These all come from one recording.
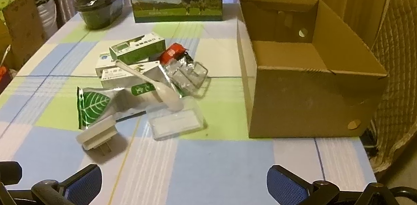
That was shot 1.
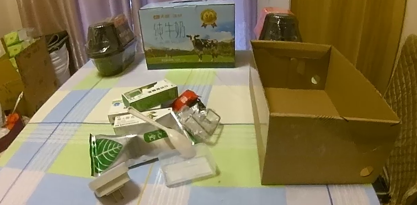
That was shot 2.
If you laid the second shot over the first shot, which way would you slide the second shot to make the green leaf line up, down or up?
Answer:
Up.
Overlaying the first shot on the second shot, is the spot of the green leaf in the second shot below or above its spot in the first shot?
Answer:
Below.
